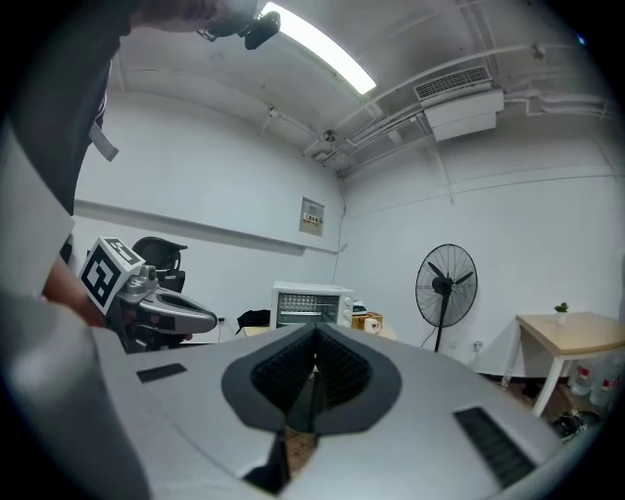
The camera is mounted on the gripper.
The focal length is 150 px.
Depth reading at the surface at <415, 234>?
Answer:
About 1.68 m from the camera.
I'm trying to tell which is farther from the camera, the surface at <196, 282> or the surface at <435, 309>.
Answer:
The surface at <196, 282>.
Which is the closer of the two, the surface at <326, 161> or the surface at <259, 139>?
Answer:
That's the surface at <259, 139>.
